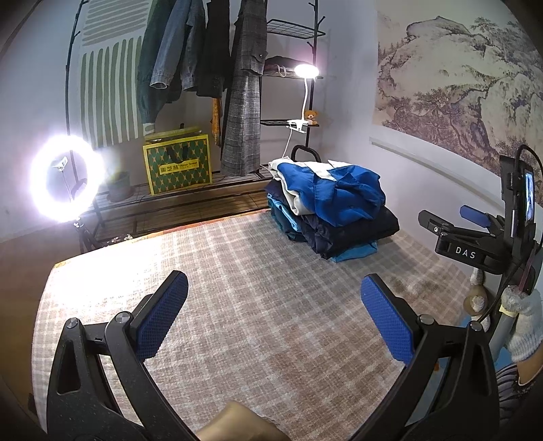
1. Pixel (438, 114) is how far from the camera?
Roughly 29.0 in from the viewpoint.
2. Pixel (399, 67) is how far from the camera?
Roughly 32.8 in from the viewpoint.
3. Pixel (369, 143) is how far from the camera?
Roughly 50.3 in from the viewpoint.
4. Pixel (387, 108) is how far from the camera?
Roughly 41.0 in from the viewpoint.
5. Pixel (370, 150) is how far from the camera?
Roughly 50.5 in from the viewpoint.
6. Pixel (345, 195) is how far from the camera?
Roughly 21.0 in from the viewpoint.
